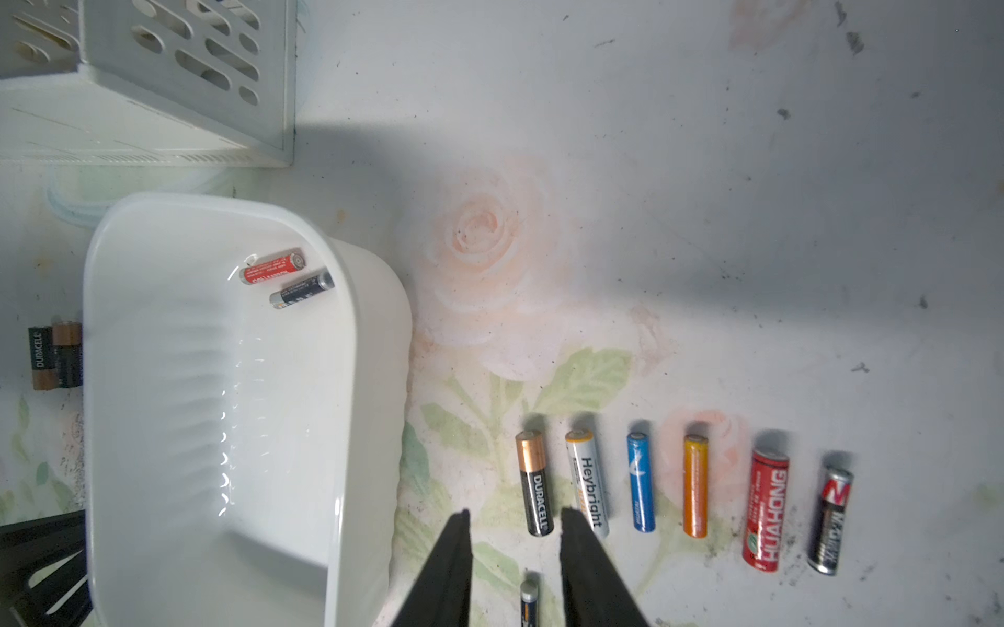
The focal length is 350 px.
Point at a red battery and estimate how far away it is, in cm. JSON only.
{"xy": [291, 262], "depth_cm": 21.2}
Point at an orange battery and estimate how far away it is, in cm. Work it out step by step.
Position in the image: (695, 445)
Opposite edges: (695, 537), (696, 435)
Apparent span = √((696 - 695)² + (537 - 435)²) = 102 px
Real span ≈ 4.5 cm
Depth = focal length × real span / apparent span = 350 × 4.5 / 102 = 15.4 cm
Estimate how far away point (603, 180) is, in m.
0.172
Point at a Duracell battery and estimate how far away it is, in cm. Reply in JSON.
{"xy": [531, 438], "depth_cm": 17.9}
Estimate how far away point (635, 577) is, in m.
0.181
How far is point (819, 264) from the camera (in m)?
0.151
